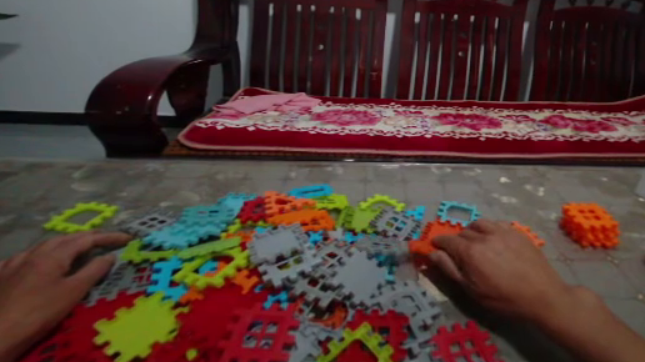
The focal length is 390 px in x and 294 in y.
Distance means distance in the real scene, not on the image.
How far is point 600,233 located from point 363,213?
0.289 metres

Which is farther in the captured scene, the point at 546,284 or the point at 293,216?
the point at 293,216

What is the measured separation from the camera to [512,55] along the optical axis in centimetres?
124.0

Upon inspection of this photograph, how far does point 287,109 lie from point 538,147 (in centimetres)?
73.7

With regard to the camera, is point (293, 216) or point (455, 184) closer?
point (293, 216)

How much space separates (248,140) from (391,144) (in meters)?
0.334

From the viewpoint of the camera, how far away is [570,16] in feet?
3.702

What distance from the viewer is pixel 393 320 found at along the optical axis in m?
0.396

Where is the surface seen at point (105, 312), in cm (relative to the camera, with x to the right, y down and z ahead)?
(-16.7, 13.0, 42.6)

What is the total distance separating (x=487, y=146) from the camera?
0.929 metres

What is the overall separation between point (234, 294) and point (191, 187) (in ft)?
0.844

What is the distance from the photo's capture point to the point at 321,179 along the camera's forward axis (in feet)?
2.045

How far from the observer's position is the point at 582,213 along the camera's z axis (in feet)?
1.560

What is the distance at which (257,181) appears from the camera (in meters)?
0.625

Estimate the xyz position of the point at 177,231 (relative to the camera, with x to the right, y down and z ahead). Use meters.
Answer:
(-0.150, 0.063, 0.515)

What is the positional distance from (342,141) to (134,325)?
0.631 m

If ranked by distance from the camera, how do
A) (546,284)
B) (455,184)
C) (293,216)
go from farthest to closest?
(455,184), (293,216), (546,284)

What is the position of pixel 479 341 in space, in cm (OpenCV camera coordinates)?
(14.0, 17.9, 39.2)

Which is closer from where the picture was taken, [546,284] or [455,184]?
[546,284]

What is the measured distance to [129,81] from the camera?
88.5 cm

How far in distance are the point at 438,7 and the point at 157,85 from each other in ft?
3.025

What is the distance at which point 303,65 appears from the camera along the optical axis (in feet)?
4.257

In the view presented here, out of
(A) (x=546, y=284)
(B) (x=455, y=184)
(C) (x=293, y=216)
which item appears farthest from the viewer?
(B) (x=455, y=184)
